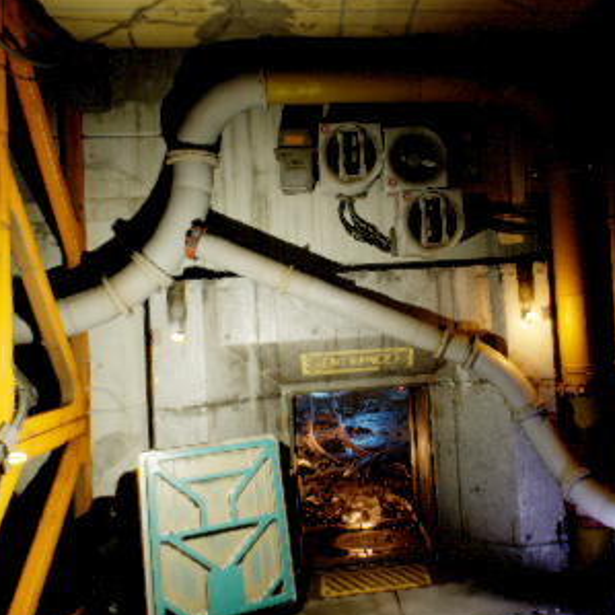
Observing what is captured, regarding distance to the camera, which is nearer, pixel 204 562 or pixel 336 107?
pixel 204 562

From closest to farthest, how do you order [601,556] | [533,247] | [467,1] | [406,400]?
[467,1], [601,556], [533,247], [406,400]

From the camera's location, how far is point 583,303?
8.15 m

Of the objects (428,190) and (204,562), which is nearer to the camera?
(204,562)

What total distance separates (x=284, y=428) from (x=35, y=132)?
4670 mm

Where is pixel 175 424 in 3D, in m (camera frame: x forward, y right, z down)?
(8.44, -1.54, 1.41)

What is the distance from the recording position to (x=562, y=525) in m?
8.34

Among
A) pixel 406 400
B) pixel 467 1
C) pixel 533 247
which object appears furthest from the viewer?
pixel 406 400

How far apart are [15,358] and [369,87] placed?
5610 millimetres

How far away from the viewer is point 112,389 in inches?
350

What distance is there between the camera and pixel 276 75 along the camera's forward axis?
828 cm

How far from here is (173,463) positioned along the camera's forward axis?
8.04m

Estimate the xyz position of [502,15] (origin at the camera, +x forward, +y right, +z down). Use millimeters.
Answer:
(7912, 2487, -3708)

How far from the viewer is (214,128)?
838 centimetres

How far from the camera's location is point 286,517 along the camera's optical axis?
9.06 m

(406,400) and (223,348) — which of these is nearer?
(223,348)

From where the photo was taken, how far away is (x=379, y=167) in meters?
8.30

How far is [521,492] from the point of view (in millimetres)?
8359

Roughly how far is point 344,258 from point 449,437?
112 inches

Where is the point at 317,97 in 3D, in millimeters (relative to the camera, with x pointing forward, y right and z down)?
(8401, 171, -2701)

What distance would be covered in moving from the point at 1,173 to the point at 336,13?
13.6ft

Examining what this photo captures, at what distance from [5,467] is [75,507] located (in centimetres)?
240

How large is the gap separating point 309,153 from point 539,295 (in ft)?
11.7
